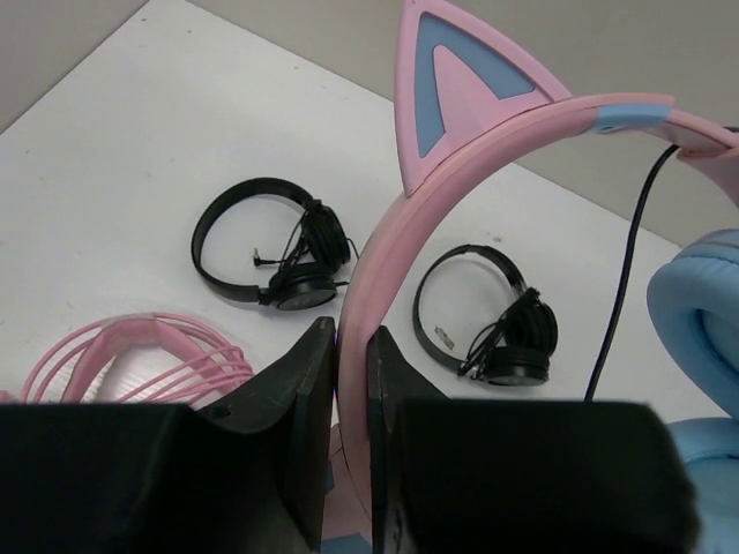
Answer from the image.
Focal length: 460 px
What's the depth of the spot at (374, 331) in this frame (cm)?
about 12.8 centimeters
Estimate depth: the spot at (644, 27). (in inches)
about 18.0 inches
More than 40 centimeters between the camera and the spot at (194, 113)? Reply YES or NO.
YES
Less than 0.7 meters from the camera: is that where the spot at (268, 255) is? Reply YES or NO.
YES
